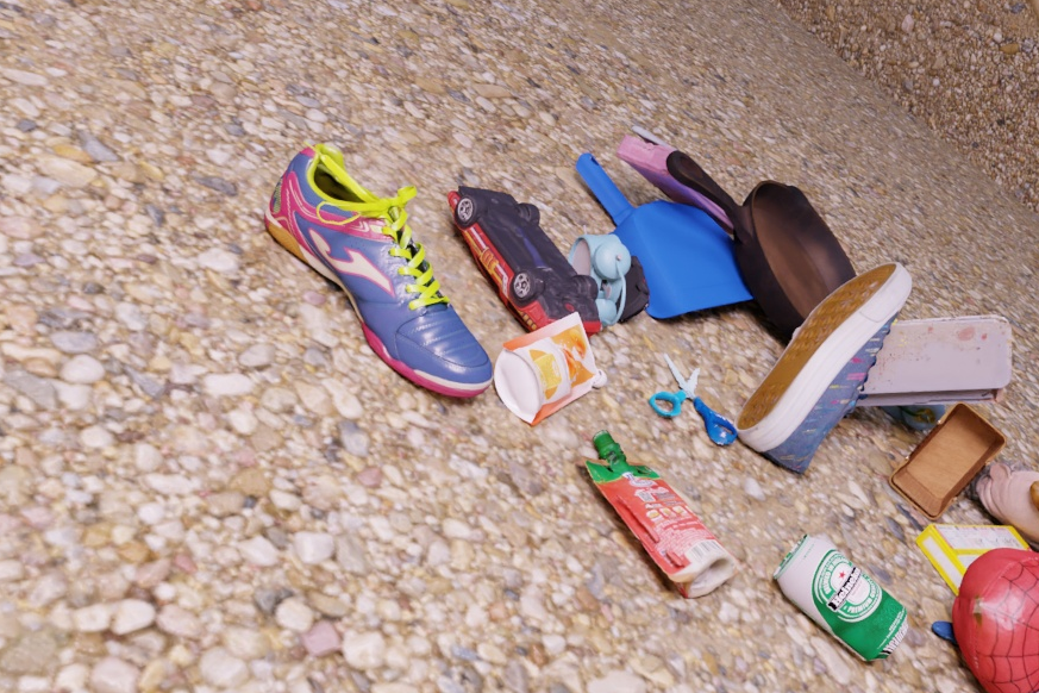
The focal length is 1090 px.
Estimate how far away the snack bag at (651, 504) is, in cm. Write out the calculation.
Endpoints: (593, 439), (720, 585)
Actual size ~ 14.6 cm
Size in the image = sqrt((720 - 593)**2 + (585 - 439)**2) = 194 px
Distance from the camera = focal length * actual size / size in the image = 1090 * 14.6 / 194 = 82.0 cm
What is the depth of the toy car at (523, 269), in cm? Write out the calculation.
Endpoints: (473, 187), (588, 333)
Actual size ~ 16.9 cm
Size in the image = sqrt((588 - 473)**2 + (333 - 187)**2) = 186 px
Distance from the camera = focal length * actual size / size in the image = 1090 * 16.9 / 186 = 99.0 cm
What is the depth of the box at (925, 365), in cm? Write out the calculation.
Endpoints: (868, 372), (1011, 368)
Actual size ~ 14.9 cm
Size in the image = sqrt((1011 - 868)**2 + (372 - 368)**2) = 143 px
Distance from the camera = focal length * actual size / size in the image = 1090 * 14.9 / 143 = 113.6 cm
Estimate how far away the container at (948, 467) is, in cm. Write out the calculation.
Endpoints: (985, 418), (909, 501)
Actual size ~ 11.4 cm
Size in the image = sqrt((985 - 909)**2 + (501 - 418)**2) = 113 px
Distance from the camera = focal length * actual size / size in the image = 1090 * 11.4 / 113 = 110.0 cm
